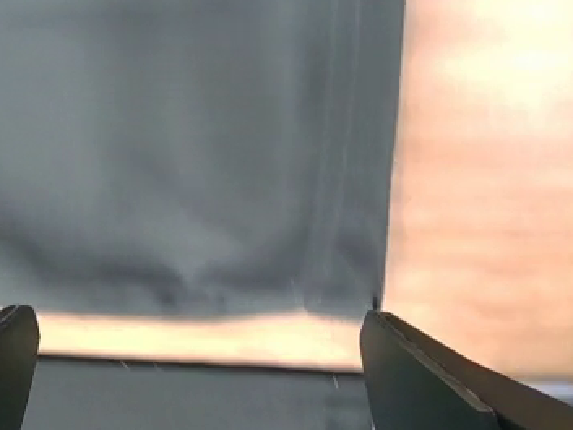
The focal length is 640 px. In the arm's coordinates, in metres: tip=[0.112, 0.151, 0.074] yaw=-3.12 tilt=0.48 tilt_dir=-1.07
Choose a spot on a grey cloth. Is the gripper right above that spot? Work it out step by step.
Grey cloth: pixel (54, 85)
Spot straight below the gripper: (246, 220)
Error right in the image ≈ -0.062 m
Error up in the image ≈ 0.040 m
Image right, in the arm's axes = (cos(yaw), sin(yaw)) = (cos(-3.12), sin(-3.12)) = (-1.000, -0.022)
Image up, in the arm's axes = (-sin(yaw), cos(yaw)) = (0.022, -1.000)
Move = error right × image right + error up × image up = -0.062 × (-1.000, -0.022) + 0.040 × (0.022, -1.000) = (0.063, -0.039) m
Target = tip + move = (0.112, 0.151) + (0.063, -0.039) = (0.175, 0.112) m
Length of the move = √(0.063² + (-0.039)²) = 0.074 m
Lined up (within 0.02 m)? 0.074 ≥ 0.02, so no
